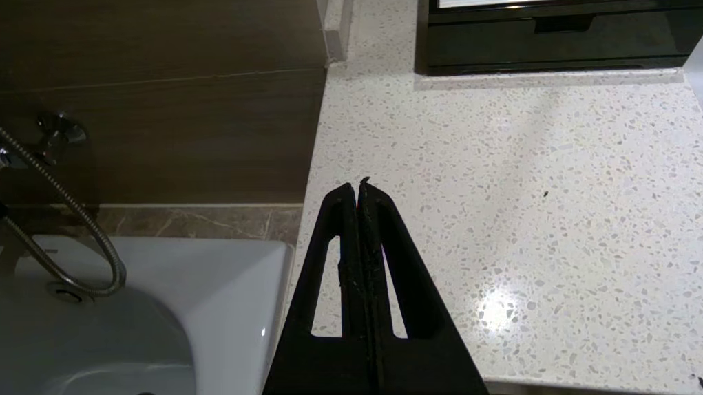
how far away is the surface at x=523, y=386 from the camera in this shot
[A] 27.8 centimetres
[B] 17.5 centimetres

[A]

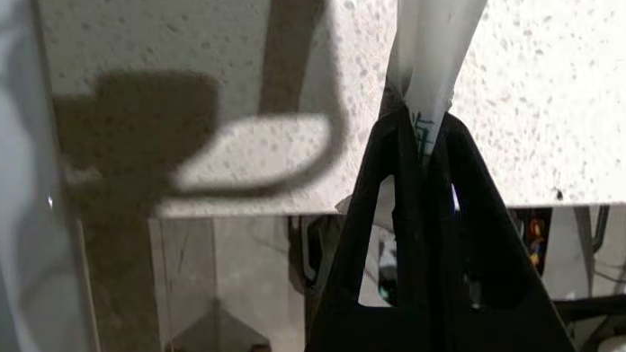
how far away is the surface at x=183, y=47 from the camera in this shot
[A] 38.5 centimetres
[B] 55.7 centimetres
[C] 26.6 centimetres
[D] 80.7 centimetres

[C]

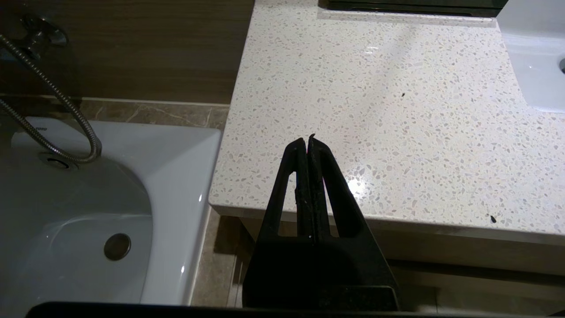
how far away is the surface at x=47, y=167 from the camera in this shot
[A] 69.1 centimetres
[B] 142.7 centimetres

[A]

